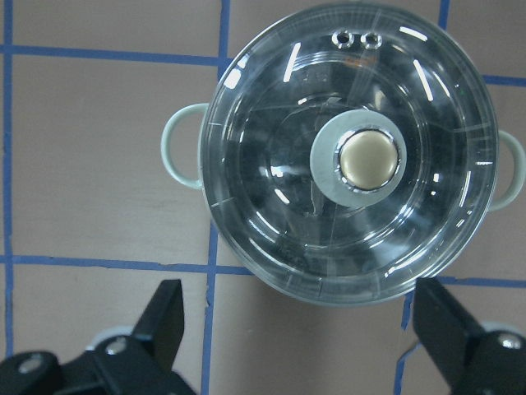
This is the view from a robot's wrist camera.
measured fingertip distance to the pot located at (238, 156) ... 20 centimetres
